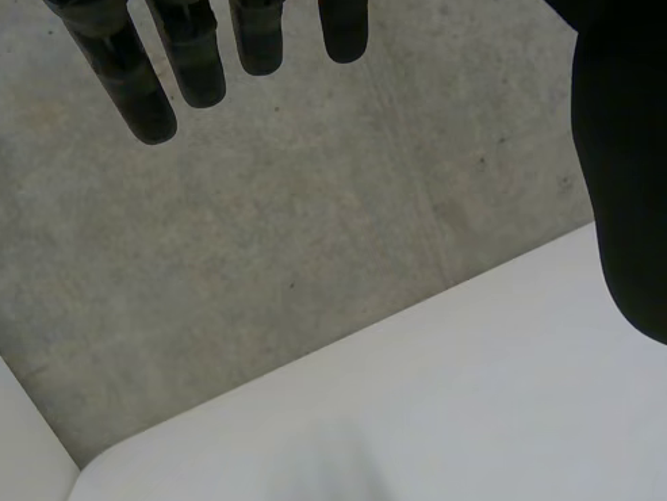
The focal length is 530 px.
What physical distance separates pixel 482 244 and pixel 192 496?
1.622 feet

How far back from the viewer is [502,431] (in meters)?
0.452

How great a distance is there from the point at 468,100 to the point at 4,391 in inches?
26.95

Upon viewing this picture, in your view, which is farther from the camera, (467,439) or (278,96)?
(278,96)

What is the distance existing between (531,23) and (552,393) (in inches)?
19.49

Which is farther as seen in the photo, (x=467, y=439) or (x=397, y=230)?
(x=397, y=230)

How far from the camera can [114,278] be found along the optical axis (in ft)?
2.236

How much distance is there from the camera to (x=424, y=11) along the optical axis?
2.210 feet

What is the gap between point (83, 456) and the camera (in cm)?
72.2

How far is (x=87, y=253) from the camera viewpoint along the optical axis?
66.9 cm

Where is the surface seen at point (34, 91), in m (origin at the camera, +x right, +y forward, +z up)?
(-0.337, 0.620, 0.180)

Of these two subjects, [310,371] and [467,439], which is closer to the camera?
[467,439]

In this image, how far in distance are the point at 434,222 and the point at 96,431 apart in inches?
21.25

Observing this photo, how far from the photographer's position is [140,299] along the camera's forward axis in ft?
2.274

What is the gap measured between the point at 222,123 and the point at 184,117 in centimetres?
4.5

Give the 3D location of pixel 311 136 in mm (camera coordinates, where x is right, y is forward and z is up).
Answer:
(-27, 684, 146)

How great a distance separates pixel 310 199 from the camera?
27.65 inches

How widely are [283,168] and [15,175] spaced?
310 mm

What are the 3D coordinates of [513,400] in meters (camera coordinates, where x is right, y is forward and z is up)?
(0.168, 0.483, -0.140)

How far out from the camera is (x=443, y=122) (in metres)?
0.710

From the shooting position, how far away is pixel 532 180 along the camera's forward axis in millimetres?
751
